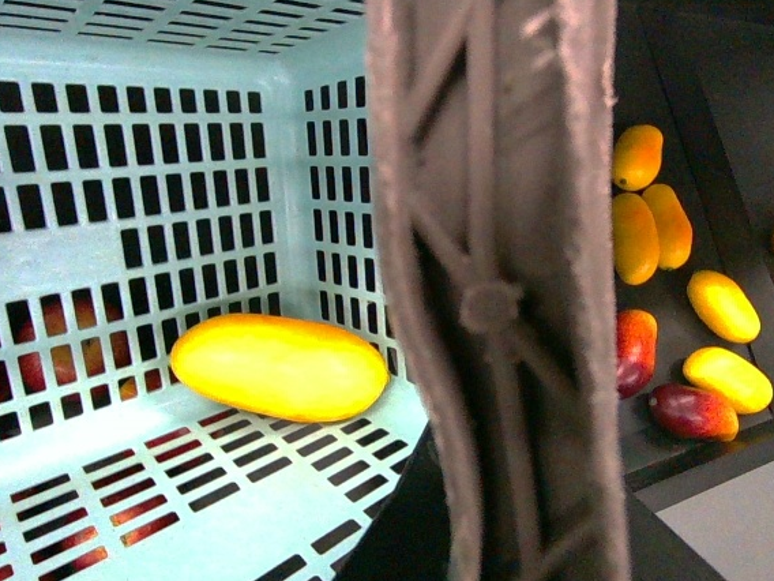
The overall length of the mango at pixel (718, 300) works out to 104 millimeters.
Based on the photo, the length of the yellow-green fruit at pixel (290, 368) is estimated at 112 millimeters.
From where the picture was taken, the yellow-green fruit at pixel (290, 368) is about 285 millimeters away.
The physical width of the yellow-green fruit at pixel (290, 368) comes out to 51 millimeters.
